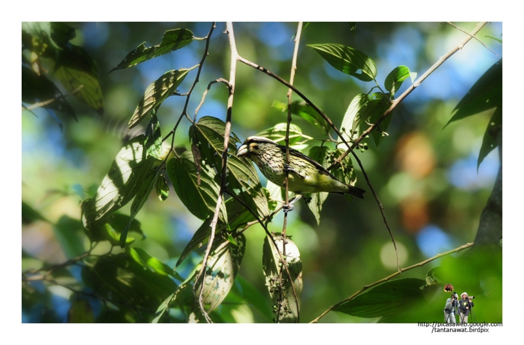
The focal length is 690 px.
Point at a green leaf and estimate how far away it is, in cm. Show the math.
Location: (235, 164)
Edges: (198, 120), (268, 213)
Size in the image = √((268 − 198)² + (213 − 120)²) = 116 px
Actual size ≈ 16.8 cm
Depth = focal length × actual size ÷ size in the image = 690 × 16.8 ÷ 116 = 99.9 cm
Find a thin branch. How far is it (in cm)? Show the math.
Location: (224, 163)
Edges: (206, 321), (230, 21)
Size in the image = √((230 − 206)² + (321 − 21)²) = 301 px
Actual size ≈ 41.5 cm
Depth = focal length × actual size ÷ size in the image = 690 × 41.5 ÷ 301 = 95.1 cm
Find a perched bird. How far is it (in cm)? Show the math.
Location: (297, 168)
Edges: (240, 145), (362, 198)
Size in the image = √((362 − 240)² + (198 − 145)²) = 133 px
Actual size ≈ 20.9 cm
Depth = focal length × actual size ÷ size in the image = 690 × 20.9 ÷ 133 = 108.4 cm
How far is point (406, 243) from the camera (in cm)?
148.5
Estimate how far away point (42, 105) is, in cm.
119.6
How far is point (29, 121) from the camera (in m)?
1.173
